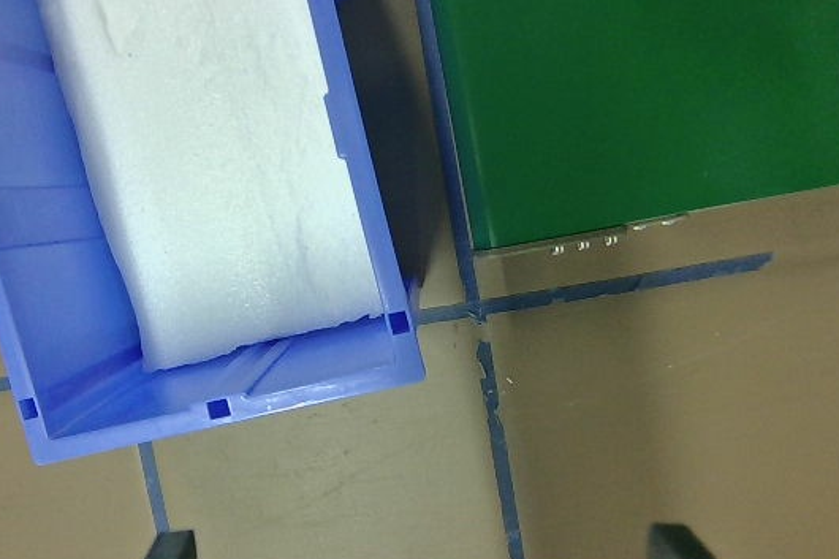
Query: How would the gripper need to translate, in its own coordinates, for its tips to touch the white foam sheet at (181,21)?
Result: Shift 12 cm to the left, 18 cm up and 30 cm forward.
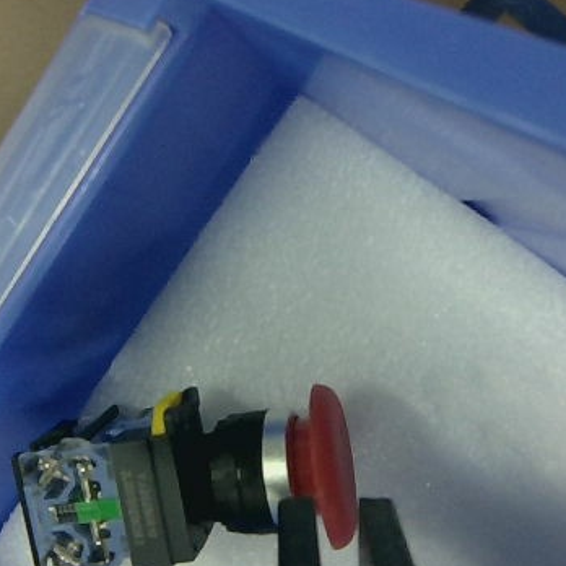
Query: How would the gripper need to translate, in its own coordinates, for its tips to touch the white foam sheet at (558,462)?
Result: Shift 6 cm to the right, 0 cm up and 4 cm forward.
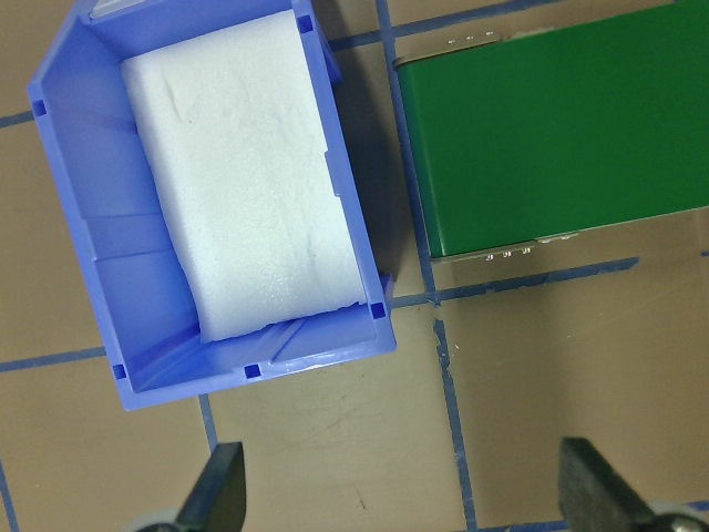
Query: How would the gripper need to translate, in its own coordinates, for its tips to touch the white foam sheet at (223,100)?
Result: Shift 13 cm to the left, 17 cm up and 30 cm forward.
